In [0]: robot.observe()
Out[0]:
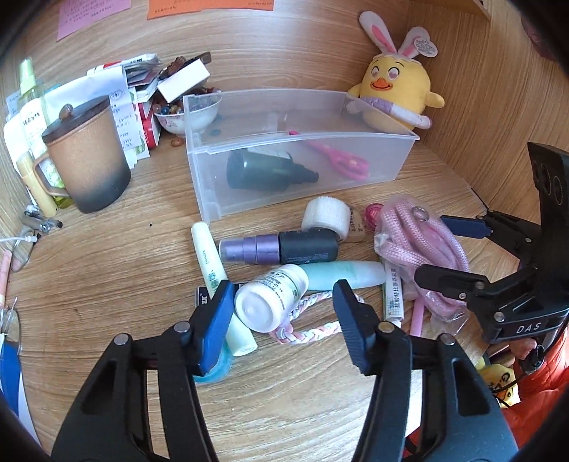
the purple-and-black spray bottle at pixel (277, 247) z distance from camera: 15.6 cm.
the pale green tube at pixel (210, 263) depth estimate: 14.3 cm.
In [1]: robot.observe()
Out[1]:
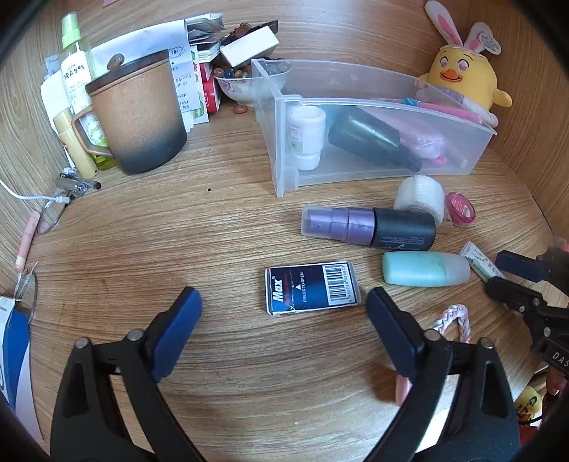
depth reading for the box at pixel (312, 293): 11.3 cm.
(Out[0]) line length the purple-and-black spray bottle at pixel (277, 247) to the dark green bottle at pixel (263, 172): 6.3 cm.
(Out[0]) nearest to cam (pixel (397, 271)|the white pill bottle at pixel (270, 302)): The white pill bottle at pixel (270, 302).
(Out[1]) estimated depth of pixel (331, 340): 10.3 cm.
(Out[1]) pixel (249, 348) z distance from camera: 10.1 cm.
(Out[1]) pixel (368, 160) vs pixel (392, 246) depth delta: 3.5 cm.
